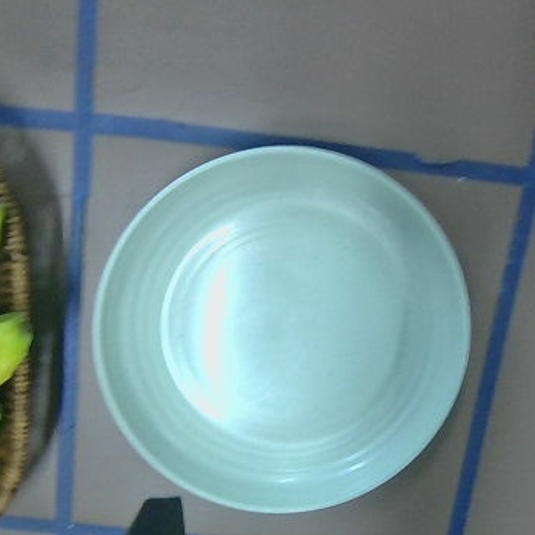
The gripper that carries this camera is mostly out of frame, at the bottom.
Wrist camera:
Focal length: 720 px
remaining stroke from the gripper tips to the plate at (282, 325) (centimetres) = 23.8
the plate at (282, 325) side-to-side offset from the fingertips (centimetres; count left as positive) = +5.3
